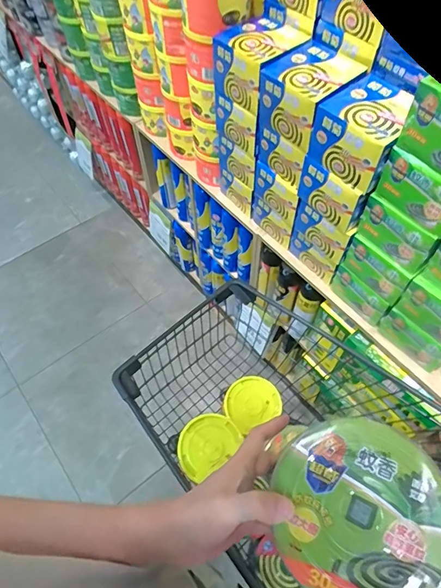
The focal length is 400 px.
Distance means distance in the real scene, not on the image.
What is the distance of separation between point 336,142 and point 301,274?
1.289 ft

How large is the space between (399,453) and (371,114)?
1.741 feet

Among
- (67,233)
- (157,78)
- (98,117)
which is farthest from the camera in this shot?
(67,233)

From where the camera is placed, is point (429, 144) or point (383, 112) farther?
point (383, 112)

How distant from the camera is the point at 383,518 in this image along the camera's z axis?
29.8 centimetres

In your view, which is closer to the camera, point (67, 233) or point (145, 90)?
point (145, 90)

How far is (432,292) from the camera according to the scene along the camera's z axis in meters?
0.714

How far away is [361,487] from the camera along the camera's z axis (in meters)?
0.308

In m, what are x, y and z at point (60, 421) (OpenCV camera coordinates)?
(-0.655, 0.522, 1.625)

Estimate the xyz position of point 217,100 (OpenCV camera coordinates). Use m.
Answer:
(-0.007, -0.428, 0.880)

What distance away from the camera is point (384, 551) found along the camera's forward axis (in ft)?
0.955

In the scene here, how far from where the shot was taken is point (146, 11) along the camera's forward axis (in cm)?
93.5

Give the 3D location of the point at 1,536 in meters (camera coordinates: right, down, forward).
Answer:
(-0.177, 0.197, 0.323)

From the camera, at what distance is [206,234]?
1.383 meters

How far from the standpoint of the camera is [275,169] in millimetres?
860

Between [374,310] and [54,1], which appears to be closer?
[374,310]

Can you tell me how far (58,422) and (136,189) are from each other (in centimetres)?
104.3

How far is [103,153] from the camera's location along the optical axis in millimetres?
1872

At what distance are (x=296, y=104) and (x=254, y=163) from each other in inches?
9.14

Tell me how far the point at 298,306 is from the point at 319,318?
0.077 m

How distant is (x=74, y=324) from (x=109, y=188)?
76.3cm

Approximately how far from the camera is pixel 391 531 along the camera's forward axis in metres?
0.295

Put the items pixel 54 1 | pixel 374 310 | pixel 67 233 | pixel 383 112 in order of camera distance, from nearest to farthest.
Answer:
1. pixel 383 112
2. pixel 374 310
3. pixel 54 1
4. pixel 67 233
